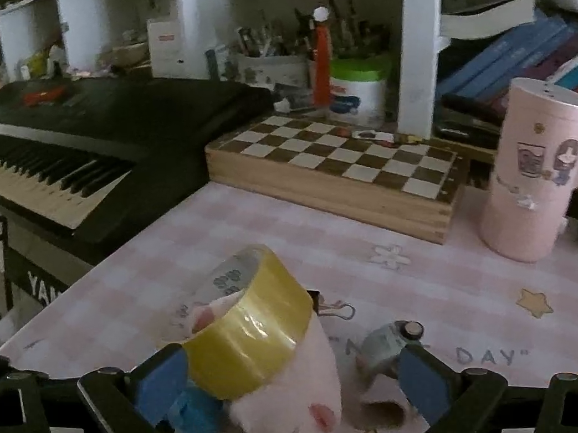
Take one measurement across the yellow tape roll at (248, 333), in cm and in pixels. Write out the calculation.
Physical size ≈ 8.0 cm
Opposite edges: (203, 390), (296, 281)
Size in pixels = √((296 - 203)² + (390 - 281)²) = 143 px
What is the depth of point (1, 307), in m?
1.16
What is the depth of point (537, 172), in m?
0.31
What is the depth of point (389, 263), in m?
0.37
